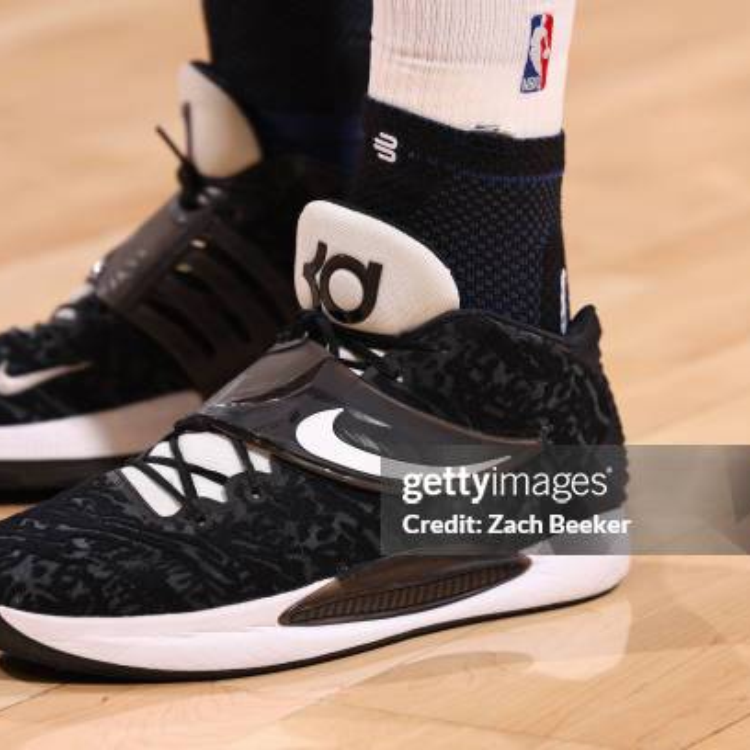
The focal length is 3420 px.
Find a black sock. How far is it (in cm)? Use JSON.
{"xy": [473, 208], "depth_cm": 146.9}
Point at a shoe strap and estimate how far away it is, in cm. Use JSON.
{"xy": [340, 421], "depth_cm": 145.9}
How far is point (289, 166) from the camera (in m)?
1.672
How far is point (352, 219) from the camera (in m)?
1.469
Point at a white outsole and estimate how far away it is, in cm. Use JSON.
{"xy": [302, 644], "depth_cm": 144.0}
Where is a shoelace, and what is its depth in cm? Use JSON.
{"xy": [252, 475], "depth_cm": 145.1}
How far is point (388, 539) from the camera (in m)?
1.457
